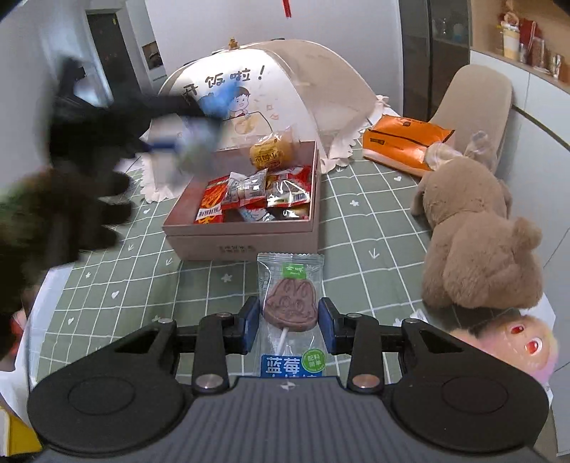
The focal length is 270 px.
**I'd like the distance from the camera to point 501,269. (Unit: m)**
0.16 meters

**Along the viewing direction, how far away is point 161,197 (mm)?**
499 millimeters

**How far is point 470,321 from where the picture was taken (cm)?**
23 centimeters

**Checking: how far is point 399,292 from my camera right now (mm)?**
276 millimeters

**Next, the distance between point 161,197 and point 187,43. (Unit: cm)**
169 centimeters

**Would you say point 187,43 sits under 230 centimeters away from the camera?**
yep

